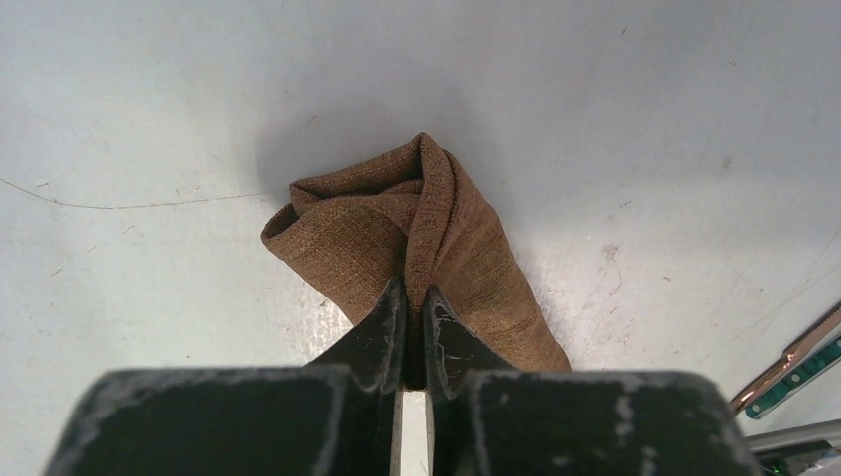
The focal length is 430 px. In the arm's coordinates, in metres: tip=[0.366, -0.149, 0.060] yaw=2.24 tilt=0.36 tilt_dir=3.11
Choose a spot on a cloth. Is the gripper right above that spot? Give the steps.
Cloth: at (384, 218)
Spot straight below the gripper: (393, 220)
Error right in the picture ≈ -0.009 m
Error up in the picture ≈ 0.024 m
Picture right, in the arm's axes = (cos(yaw), sin(yaw)) = (cos(2.24), sin(2.24)) = (-0.620, 0.784)
Picture up, in the arm's axes = (-sin(yaw), cos(yaw)) = (-0.784, -0.620)
Move = error right × picture right + error up × picture up = -0.009 × (-0.620, 0.784) + 0.024 × (-0.784, -0.620) = (-0.013, -0.022) m
New position = tip + move = (0.366, -0.149) + (-0.013, -0.022) = (0.353, -0.171) m
Distance to move = √((-0.013)² + (-0.022)²) = 0.026 m
Lined up (within 0.02 m)? 0.026 ≥ 0.02, so no
